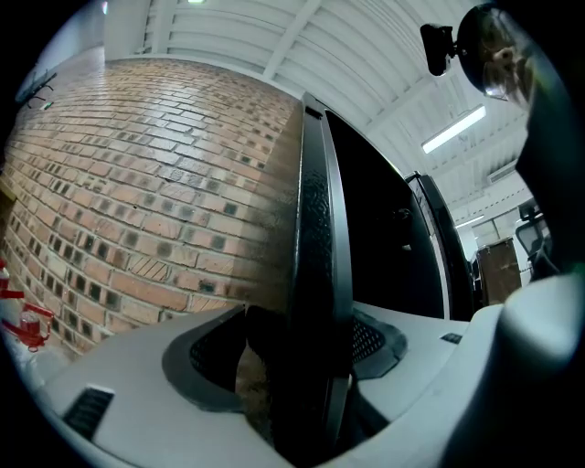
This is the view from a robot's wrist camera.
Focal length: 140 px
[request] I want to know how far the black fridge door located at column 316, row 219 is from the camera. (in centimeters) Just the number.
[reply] 8.1
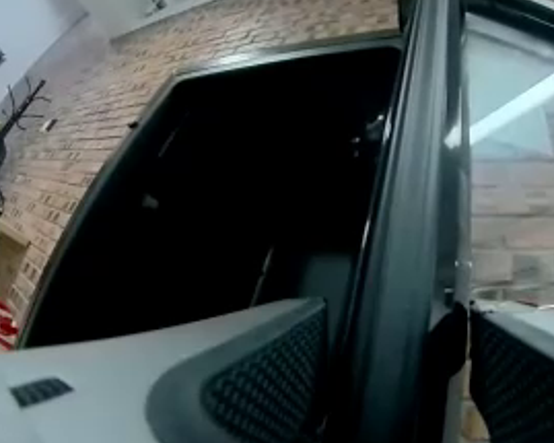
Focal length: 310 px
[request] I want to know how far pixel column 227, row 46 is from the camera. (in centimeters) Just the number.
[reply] 127.0
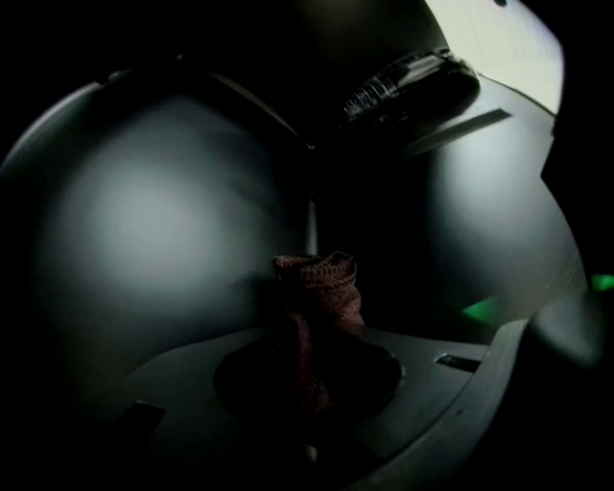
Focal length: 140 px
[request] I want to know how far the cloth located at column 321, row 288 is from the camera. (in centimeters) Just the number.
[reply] 9.5
